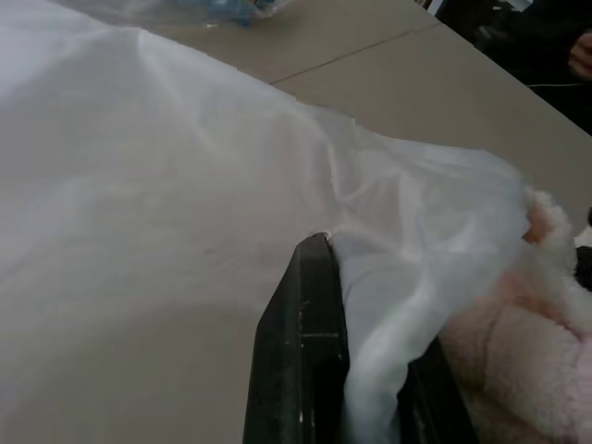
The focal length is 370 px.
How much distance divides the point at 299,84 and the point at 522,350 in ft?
1.019

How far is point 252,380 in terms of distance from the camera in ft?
0.195

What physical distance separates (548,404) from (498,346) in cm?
1.1

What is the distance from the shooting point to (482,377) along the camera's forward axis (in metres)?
0.067

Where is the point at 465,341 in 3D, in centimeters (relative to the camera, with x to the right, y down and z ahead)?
(3.3, 2.3, 7.0)

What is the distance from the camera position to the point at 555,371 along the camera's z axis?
0.060 metres

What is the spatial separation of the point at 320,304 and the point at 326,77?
335mm

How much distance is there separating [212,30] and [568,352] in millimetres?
357

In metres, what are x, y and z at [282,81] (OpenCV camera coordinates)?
(-0.013, -0.127, 0.325)

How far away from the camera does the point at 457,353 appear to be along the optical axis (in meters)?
0.070

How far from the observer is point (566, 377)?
59mm

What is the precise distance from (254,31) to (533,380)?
1.228 ft

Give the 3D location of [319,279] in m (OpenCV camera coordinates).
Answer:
(0.004, 0.011, 0.069)

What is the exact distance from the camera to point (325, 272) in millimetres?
71

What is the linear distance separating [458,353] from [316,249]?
0.113 ft

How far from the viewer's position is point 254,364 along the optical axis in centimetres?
6.1

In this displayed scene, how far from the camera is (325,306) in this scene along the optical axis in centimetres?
6.4

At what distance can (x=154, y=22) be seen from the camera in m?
0.283
